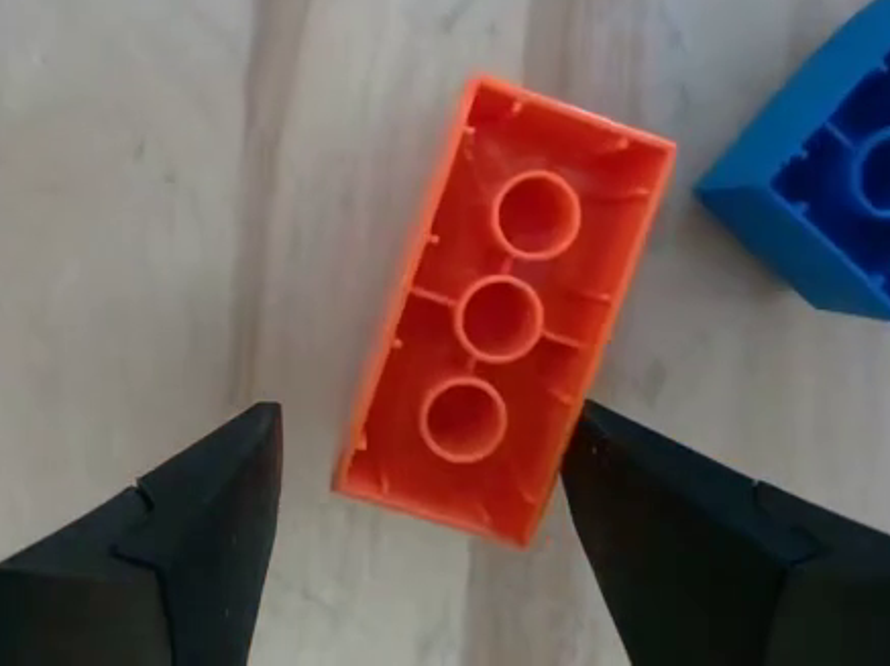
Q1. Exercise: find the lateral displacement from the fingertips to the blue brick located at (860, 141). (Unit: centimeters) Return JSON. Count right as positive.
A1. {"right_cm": 6.3}

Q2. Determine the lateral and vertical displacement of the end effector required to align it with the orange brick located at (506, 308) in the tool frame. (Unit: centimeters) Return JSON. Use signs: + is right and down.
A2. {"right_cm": 1.2, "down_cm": -2.2}

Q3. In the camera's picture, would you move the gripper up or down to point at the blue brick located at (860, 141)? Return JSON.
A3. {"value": "up"}

